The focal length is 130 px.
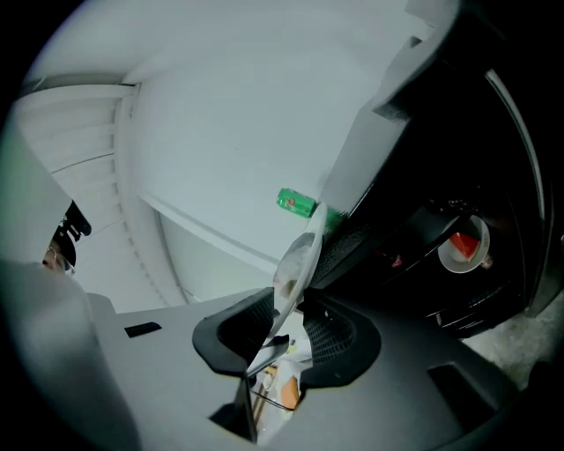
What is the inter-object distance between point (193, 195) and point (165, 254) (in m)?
1.507

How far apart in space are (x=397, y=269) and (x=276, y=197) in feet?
1.651

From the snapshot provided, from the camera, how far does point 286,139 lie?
1.401 feet

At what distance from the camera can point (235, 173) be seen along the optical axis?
1.765ft

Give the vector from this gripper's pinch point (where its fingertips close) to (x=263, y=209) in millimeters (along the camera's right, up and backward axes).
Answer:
(-99, 123, -477)

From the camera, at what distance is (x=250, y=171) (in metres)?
0.518

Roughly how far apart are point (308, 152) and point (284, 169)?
11.0 centimetres

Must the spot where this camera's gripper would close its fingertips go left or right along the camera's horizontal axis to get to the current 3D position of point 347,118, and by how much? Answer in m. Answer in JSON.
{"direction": "right", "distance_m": 0.200}

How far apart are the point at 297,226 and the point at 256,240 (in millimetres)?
240

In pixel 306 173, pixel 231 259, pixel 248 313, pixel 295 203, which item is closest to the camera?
pixel 248 313

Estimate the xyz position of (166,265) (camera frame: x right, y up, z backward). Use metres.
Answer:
(-1.796, -0.604, -1.538)

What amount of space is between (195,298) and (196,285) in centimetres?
61.2

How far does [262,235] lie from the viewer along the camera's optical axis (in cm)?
65.6

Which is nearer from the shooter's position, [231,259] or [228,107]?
[228,107]

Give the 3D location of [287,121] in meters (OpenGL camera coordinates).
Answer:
(0.002, 0.356, -0.395)

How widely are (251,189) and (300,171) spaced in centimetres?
22.5

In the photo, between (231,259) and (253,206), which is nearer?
(253,206)

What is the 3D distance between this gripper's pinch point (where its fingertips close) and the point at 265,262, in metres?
0.637

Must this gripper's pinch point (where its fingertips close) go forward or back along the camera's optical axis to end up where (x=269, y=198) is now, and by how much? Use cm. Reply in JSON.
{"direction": "forward", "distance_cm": 44.6}

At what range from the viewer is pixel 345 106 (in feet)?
1.046

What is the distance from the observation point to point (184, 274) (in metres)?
1.540

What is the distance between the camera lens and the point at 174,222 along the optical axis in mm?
1079

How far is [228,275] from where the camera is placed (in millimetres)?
1167

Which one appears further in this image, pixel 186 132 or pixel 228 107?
pixel 186 132

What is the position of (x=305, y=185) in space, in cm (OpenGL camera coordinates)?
(6.9, 14.9, -48.9)

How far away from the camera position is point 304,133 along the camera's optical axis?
40.1cm

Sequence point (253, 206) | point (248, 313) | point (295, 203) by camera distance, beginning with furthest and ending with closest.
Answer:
point (253, 206)
point (295, 203)
point (248, 313)
